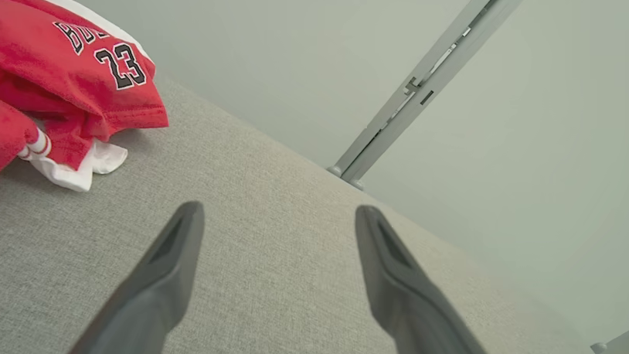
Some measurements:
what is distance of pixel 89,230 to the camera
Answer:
Depth: 222mm.
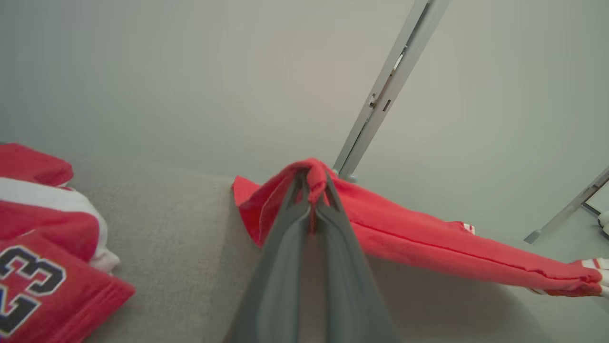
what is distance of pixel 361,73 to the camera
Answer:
Depth: 574mm.
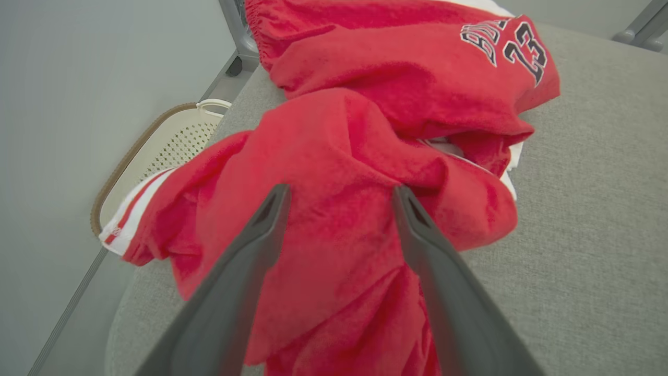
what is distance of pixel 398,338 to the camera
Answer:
Depth: 101mm.
